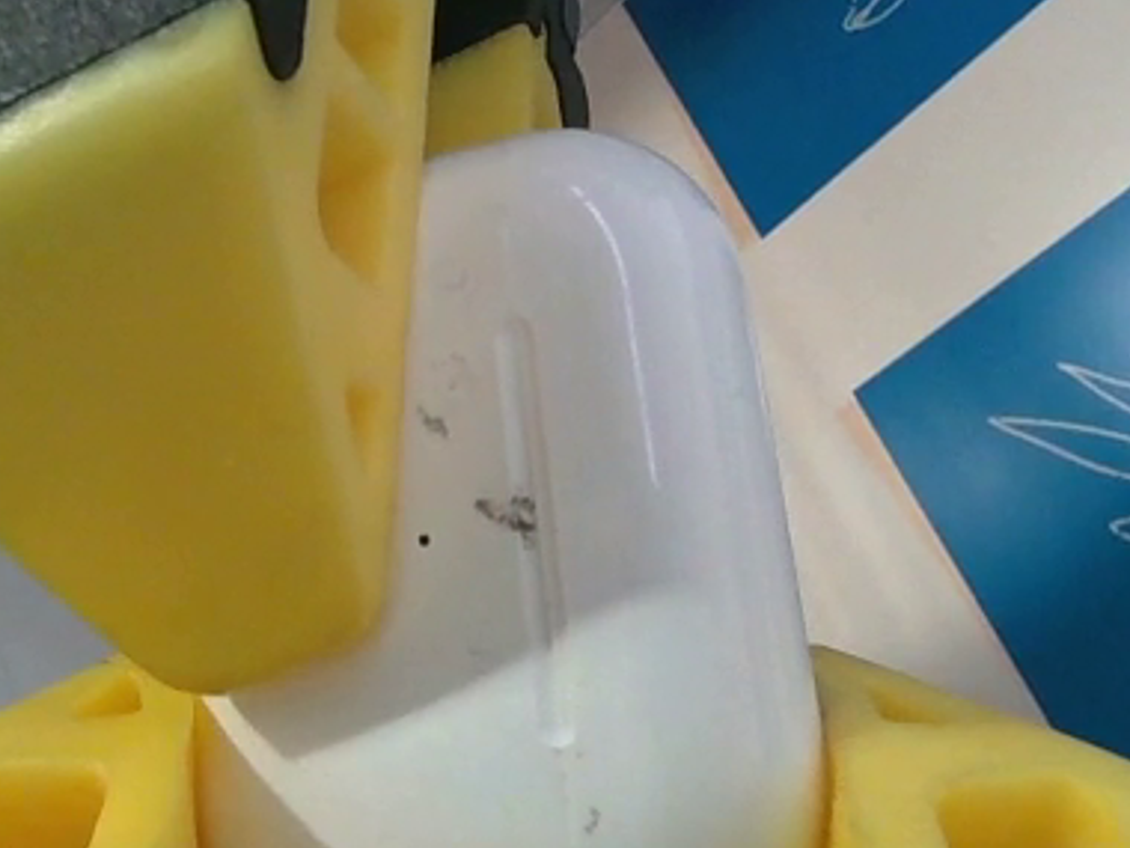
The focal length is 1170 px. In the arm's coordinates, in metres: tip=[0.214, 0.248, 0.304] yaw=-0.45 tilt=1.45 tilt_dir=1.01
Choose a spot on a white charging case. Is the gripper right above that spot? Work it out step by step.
White charging case: pixel (542, 798)
Spot straight below the gripper: (510, 713)
Gap right in the image: about -0.010 m (as if seen from straight overhead; perspective puts the point's pixel right of the landing spot)
Gap up in the image: about -0.017 m
Image right, in the arm's axes = (cos(yaw), sin(yaw)) = (cos(-0.45), sin(-0.45)) = (0.900, -0.435)
Image up, in the arm's axes = (-sin(yaw), cos(yaw)) = (0.435, 0.900)
Move = gap right * image right + gap up * image up = -0.010 * (0.900, -0.435) + (-0.017) * (0.435, 0.900) = (-0.016, -0.011) m
New position = tip + move = (0.214, 0.248) + (-0.016, -0.011) = (0.198, 0.237) m
Length of the move = sqrt((-0.016)^2 + (-0.011)^2) = 0.019 m
Lined up (within 0.02 m)? 0.019 < 0.02, so yes
